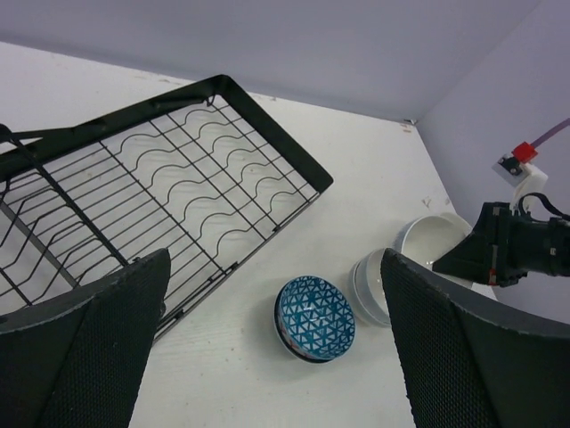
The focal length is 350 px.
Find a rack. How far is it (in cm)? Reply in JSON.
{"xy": [189, 171], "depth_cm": 57.0}
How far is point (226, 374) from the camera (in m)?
0.449
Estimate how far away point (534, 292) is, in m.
0.743
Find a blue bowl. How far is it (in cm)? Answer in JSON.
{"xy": [313, 312], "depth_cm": 51.3}
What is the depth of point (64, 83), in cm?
56.1
